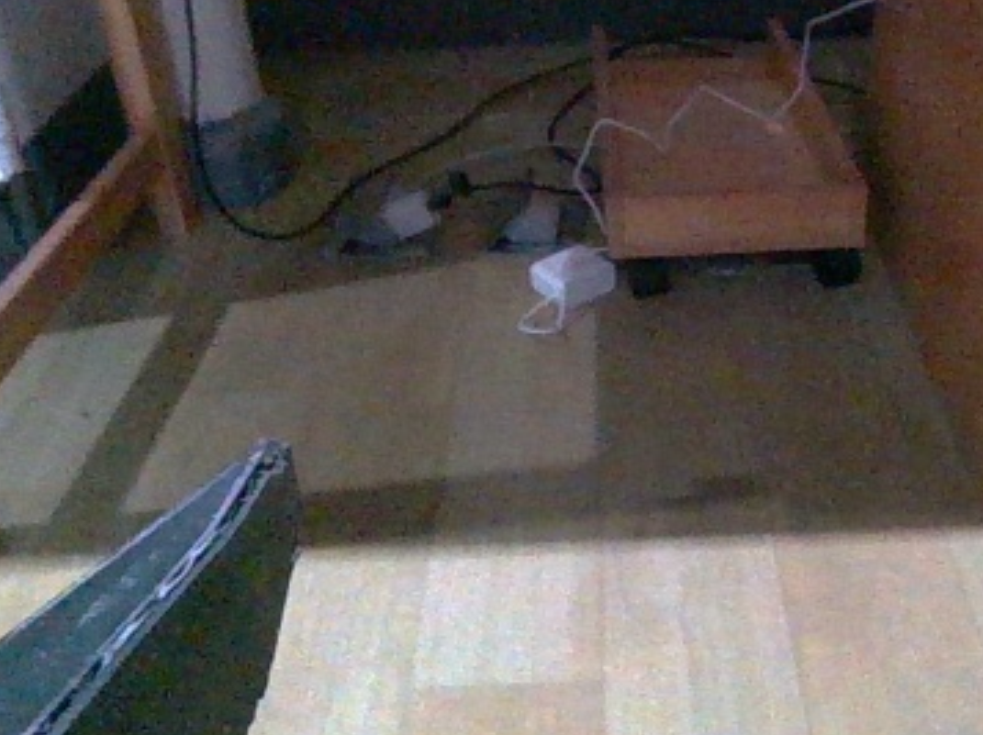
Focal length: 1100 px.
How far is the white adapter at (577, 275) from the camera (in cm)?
108.5
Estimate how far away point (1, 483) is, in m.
0.870
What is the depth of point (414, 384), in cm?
97.0
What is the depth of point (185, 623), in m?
0.080
